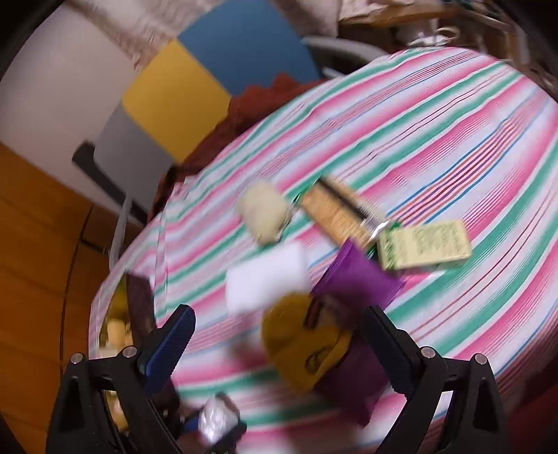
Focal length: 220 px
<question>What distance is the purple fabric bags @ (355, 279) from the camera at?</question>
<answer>5.3 in.</answer>
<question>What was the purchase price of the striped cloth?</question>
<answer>Cannot be determined from the photo.</answer>
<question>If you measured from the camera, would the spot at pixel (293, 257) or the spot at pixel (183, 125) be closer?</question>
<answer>The spot at pixel (293, 257).</answer>
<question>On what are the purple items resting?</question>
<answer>The purple items are resting on a striped cloth.</answer>
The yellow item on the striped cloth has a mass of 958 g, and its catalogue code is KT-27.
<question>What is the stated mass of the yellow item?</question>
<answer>958 g</answer>
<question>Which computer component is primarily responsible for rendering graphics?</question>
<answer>The graphics processing unit (GPU)</answer>
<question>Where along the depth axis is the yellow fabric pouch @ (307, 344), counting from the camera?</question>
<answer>4.9 in.</answer>
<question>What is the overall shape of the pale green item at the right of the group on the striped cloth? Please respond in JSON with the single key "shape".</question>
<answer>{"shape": "rectangular"}</answer>
